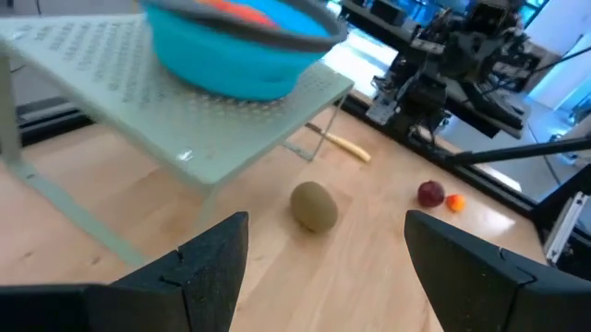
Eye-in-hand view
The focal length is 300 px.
Input: Tell me which of point (150, 219) and point (218, 66) sits nearer to the lens.
Output: Should be point (218, 66).
Input: Tell me which of point (116, 125) and point (477, 28) sits nearer to the lens.
Output: Should be point (116, 125).
Input: Tell me which of point (178, 61) and point (303, 90) sits nearer to the lens.
Output: Should be point (178, 61).
Input: Quick one: depth of point (402, 47)?
Output: Around 110.0 centimeters.
